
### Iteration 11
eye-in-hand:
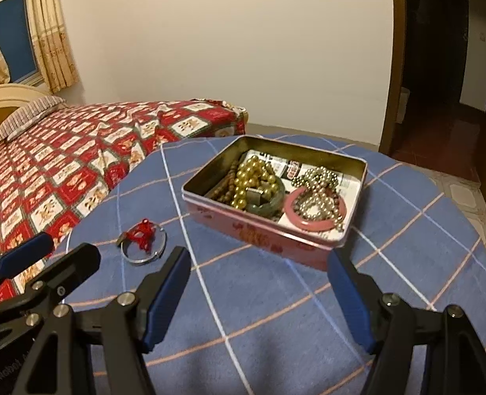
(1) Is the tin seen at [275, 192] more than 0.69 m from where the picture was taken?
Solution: no
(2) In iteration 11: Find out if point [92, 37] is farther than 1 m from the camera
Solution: yes
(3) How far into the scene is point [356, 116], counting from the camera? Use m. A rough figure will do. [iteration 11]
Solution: 1.2

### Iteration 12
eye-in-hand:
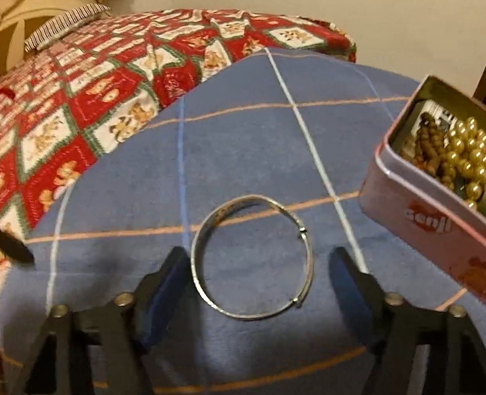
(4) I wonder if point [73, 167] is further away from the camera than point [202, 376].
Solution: yes
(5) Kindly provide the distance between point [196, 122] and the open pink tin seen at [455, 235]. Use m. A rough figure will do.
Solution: 0.2
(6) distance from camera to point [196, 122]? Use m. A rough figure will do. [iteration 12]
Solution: 0.2
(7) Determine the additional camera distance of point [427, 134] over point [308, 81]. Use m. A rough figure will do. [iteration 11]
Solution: 0.3
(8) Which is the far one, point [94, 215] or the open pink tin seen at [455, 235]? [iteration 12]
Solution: point [94, 215]
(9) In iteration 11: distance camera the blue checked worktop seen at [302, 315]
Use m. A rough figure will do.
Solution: 0.2
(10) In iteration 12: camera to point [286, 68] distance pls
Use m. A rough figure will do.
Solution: 0.2
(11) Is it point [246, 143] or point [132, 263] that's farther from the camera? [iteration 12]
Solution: point [246, 143]
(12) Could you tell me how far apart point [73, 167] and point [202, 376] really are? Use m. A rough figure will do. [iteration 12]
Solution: 0.2
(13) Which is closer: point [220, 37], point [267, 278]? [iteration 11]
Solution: point [267, 278]
